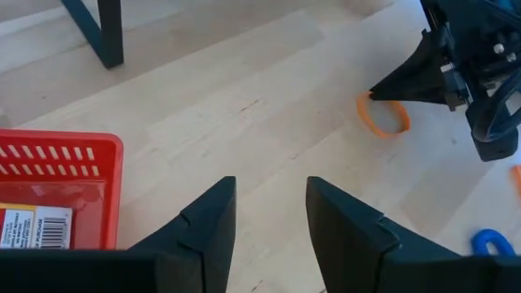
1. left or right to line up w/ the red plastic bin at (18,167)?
left
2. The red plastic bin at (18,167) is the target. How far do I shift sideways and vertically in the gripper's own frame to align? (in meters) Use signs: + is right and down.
(-0.157, 0.030)
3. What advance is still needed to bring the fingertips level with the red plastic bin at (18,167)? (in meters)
0.081
